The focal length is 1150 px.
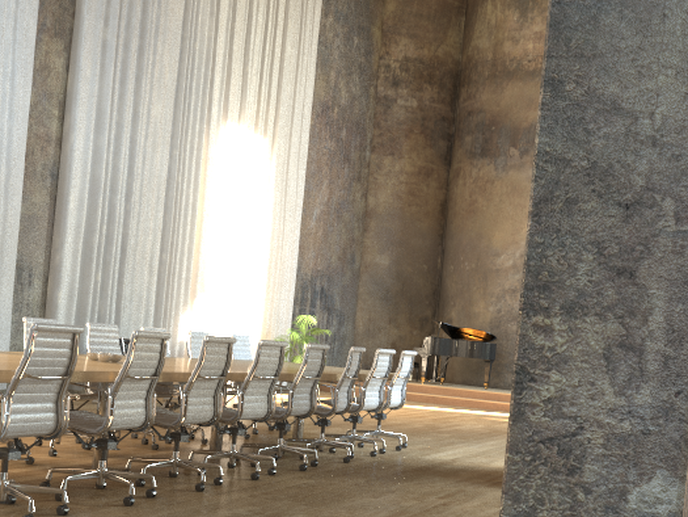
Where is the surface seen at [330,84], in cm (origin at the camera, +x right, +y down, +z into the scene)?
(-26, -345, 2351)

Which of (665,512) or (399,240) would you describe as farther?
(399,240)

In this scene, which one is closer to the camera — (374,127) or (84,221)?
(84,221)

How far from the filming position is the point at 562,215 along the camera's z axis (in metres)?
2.92

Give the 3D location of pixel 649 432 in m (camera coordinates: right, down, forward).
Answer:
(0.75, 0.42, 2.79)

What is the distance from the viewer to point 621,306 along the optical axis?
284cm

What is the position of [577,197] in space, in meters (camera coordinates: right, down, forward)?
(0.58, -0.15, 2.91)

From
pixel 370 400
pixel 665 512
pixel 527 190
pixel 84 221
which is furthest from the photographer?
pixel 527 190

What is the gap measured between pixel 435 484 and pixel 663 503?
635 cm

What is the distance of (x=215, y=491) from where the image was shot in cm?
751

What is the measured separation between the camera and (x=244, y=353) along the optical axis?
491 inches

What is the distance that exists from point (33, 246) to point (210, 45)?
5192mm

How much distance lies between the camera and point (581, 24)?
295 cm

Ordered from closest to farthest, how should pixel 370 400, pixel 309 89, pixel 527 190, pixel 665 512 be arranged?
pixel 665 512 < pixel 370 400 < pixel 309 89 < pixel 527 190

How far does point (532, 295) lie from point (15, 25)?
12.0m

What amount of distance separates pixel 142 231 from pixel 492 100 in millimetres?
11005

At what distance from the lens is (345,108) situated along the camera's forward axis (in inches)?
959

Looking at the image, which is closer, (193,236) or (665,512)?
(665,512)

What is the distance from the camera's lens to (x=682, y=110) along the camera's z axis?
112 inches

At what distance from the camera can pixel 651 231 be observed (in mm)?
2837

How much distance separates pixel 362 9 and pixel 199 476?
59.5ft

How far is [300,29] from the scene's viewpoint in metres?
21.5

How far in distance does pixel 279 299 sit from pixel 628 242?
18.7 m
